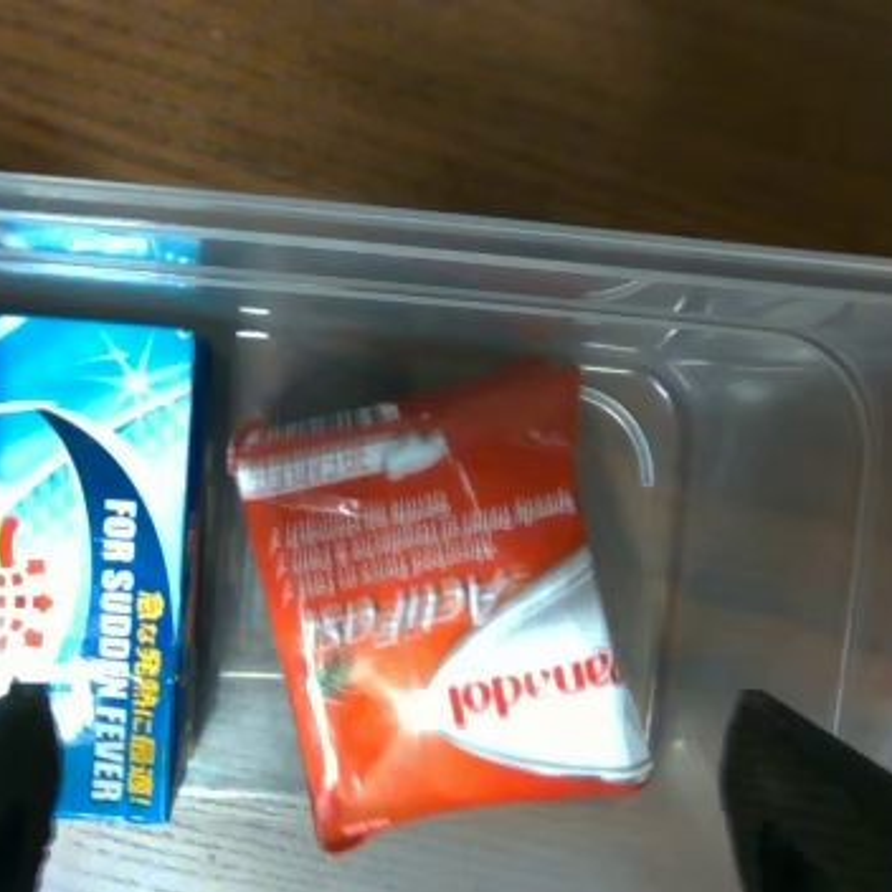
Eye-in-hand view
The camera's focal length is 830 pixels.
Along the approach direction, how far must the gripper still advance to reach the container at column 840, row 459 in millimetres? Use a full sentence.
=> The approach-axis offset between the TCP and the container is 114 mm.
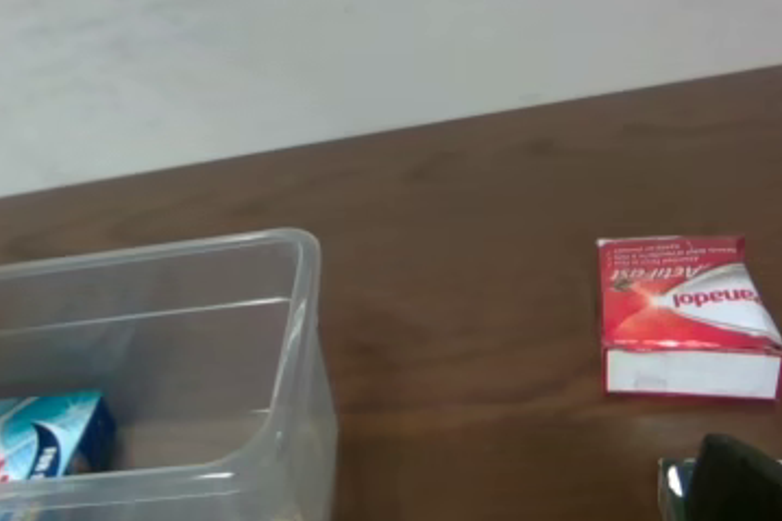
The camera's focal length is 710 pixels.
Along the approach direction, how far must the gripper still advance to reach the red-and-white box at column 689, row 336 in millimetres? Use a full sentence.
=> The approach-axis offset between the TCP and the red-and-white box is 178 mm.
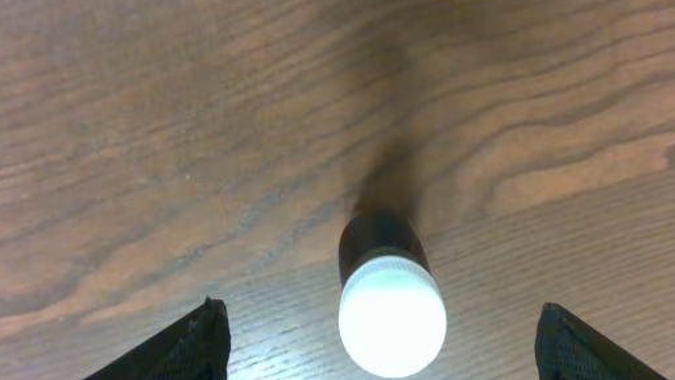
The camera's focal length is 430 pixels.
Along the approach direction, how far must the gripper still advance to reach the white cap in millimetres? Use a full sentence.
=> The approach-axis offset between the TCP and the white cap is 21 mm.
